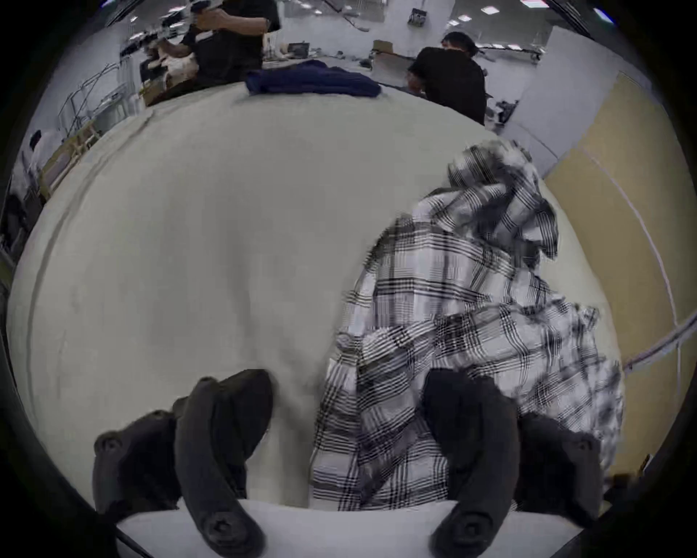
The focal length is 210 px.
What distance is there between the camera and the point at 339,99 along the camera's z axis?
34.3cm

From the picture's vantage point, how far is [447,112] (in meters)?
0.488

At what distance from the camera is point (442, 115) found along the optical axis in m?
0.441
